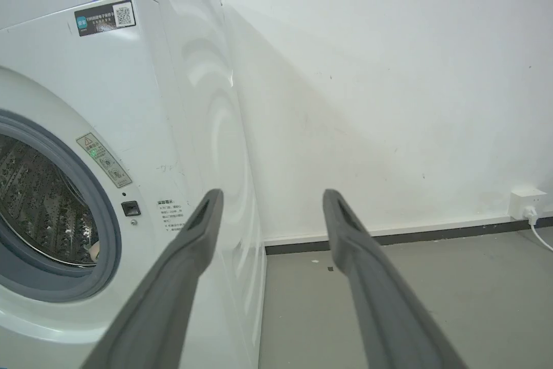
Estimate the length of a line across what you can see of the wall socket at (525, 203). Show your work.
Physical size ≈ 10.6 cm
Opposite edges: (510, 201), (544, 206)
Size in pixels = √((544 - 510)² + (206 - 201)²) = 34 px
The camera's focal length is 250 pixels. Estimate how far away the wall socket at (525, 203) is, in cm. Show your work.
Distance from the camera = focal length · physical size / size in pixels = 250 · 10.6 / 34 = 77.9 cm
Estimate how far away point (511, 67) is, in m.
0.698
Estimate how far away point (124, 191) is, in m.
0.348
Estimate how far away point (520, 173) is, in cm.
81.3
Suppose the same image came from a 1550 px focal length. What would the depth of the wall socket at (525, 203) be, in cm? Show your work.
Distance from the camera = focal length · physical size / size in pixels = 1550 · 10.6 / 34 = 483.2 cm
